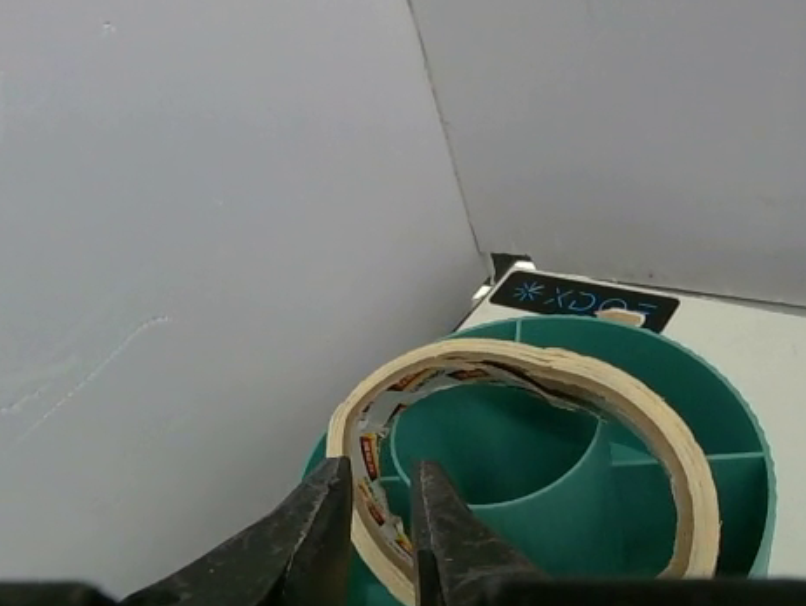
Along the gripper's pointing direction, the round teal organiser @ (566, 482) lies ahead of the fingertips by 14 millimeters.
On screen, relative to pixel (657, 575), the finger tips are higher.
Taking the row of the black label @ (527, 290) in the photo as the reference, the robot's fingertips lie below it.
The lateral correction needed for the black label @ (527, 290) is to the right.
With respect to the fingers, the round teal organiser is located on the right.
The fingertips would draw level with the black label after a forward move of 242 millimeters.
